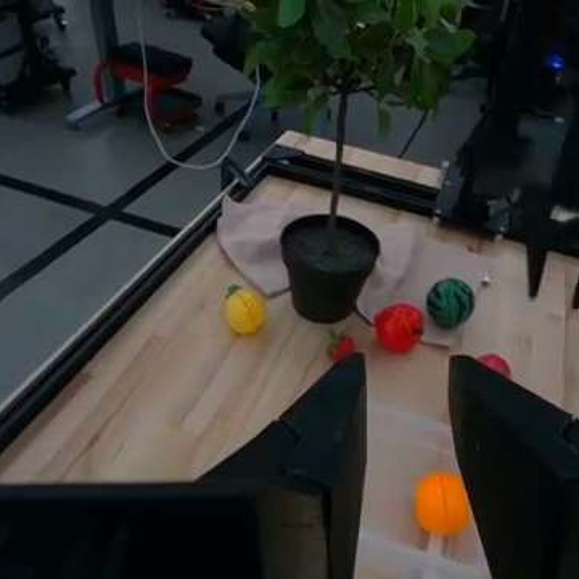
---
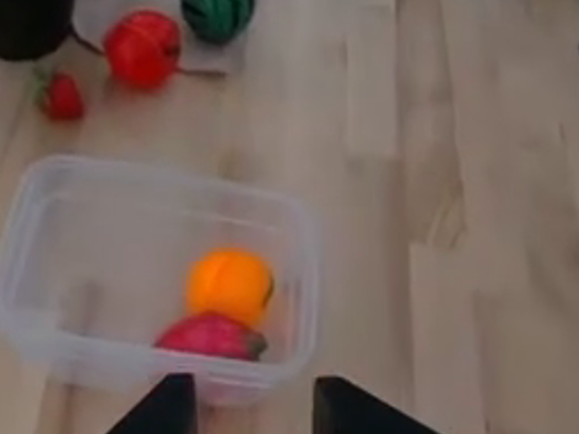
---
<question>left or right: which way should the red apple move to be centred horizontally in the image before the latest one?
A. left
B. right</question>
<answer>A</answer>
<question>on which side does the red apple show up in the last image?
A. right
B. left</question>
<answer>B</answer>
